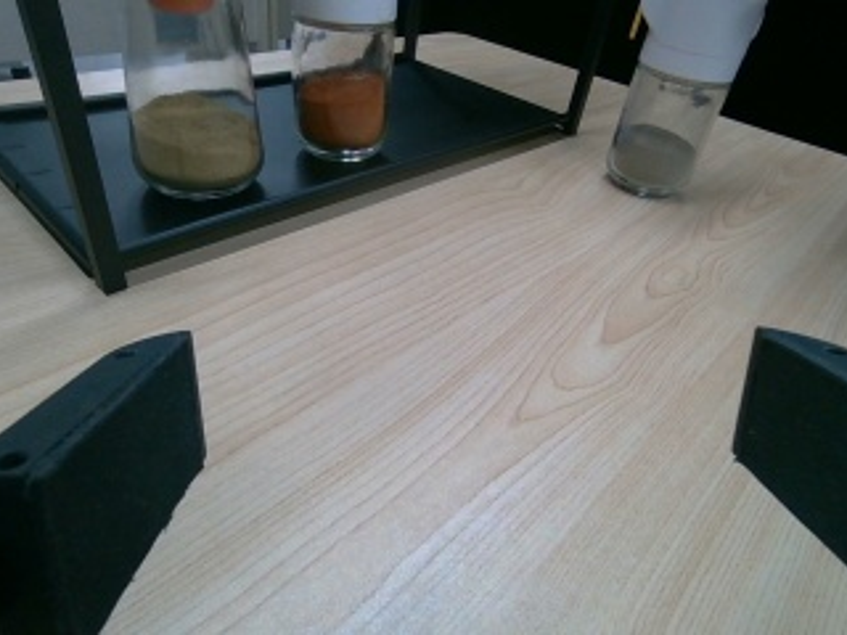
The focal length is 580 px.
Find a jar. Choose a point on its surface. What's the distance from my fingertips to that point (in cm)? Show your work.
Where the fingertips would meet: pixel (460, 350), depth ≈ 11.2 cm
Jar: pixel (186, 64), depth ≈ 26.6 cm
Forward = object depth - fingertip depth = 26.6 - 11.2 = 15.4 cm
Right of the fingertips ≈ -11.3 cm
Down from the fingertips ≈ -12.4 cm
Straight-line distance = √(forward² + right² + down²) = √(15.4² + (-11.3)² + (-12.4)²) = 22.8 cm
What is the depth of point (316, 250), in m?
0.299
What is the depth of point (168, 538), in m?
0.163
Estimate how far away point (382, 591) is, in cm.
15.9
